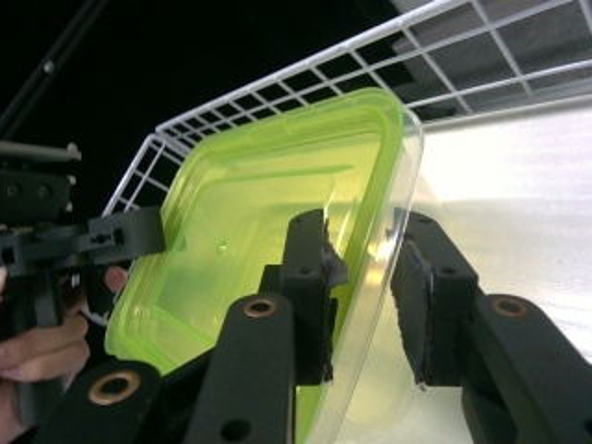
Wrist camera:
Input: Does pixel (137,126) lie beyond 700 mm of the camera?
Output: Yep.
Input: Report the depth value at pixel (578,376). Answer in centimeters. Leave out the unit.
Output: 5
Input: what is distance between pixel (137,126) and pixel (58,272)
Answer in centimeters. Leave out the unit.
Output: 100
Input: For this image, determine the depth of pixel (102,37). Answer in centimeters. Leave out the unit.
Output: 105
